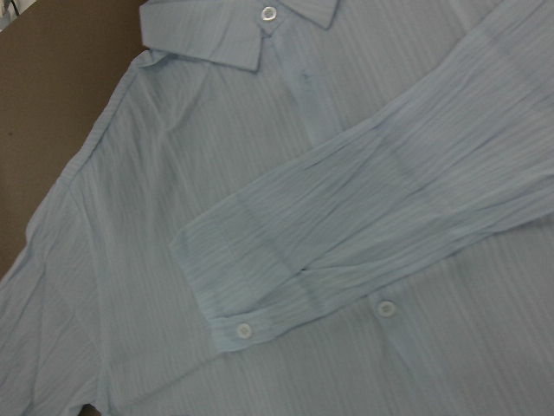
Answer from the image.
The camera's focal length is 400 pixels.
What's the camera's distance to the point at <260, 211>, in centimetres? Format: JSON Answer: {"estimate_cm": 32.8}
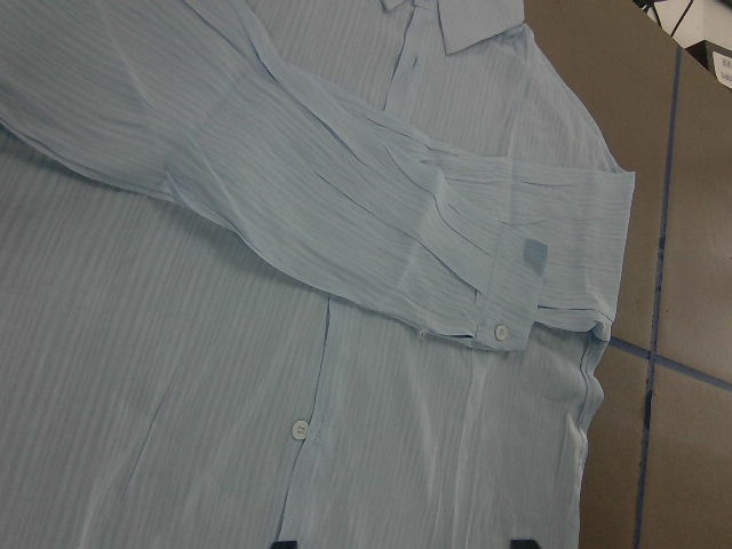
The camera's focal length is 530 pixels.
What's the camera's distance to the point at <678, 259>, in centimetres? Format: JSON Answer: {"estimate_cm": 61.9}
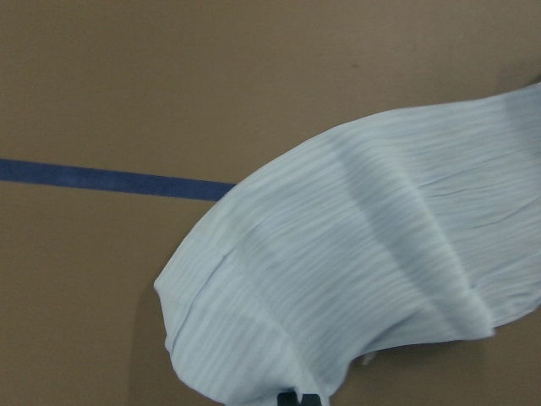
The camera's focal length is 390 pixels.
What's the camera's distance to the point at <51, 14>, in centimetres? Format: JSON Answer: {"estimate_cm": 18.9}
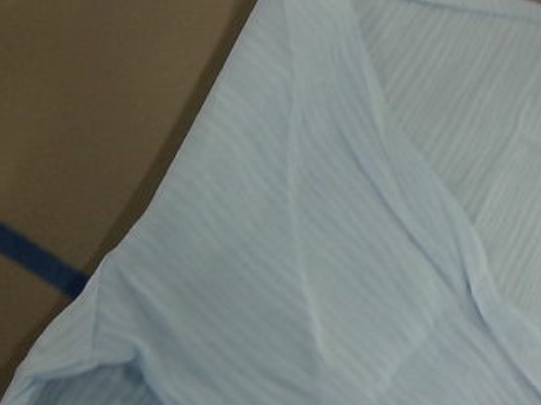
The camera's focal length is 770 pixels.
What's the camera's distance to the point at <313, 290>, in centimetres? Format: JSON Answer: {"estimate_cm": 35.0}
